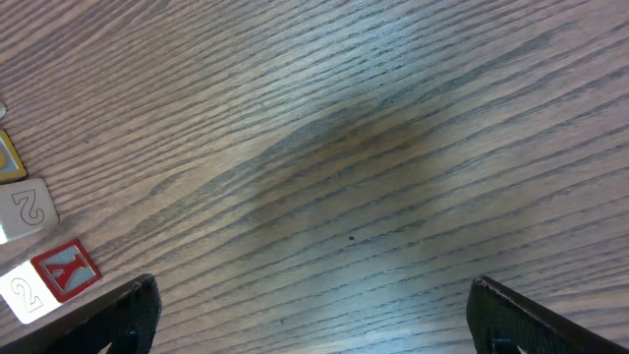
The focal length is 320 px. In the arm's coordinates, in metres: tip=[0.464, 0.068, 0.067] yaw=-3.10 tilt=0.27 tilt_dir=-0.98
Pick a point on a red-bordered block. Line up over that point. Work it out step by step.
Red-bordered block: pixel (69, 271)
Going straight down, the gripper lands at: (331, 215)
Error right in the picture ≈ -0.150 m
Error up in the picture ≈ -0.039 m
Picture right, in the arm's axes = (cos(yaw), sin(yaw)) = (cos(-3.10), sin(-3.10)) = (-0.999, -0.042)
Picture up, in the arm's axes = (-sin(yaw), cos(yaw)) = (0.042, -0.999)
Move = error right * picture right + error up * picture up = -0.150 * (-0.999, -0.042) + (-0.039) * (0.042, -0.999) = (0.148, 0.045) m
New position = tip + move = (0.464, 0.068) + (0.148, 0.045) = (0.612, 0.113) m
Distance to move = sqrt(0.148^2 + 0.045^2) = 0.155 m
Lined up before moving (within 0.02 m)? 0.155 >= 0.02, so no
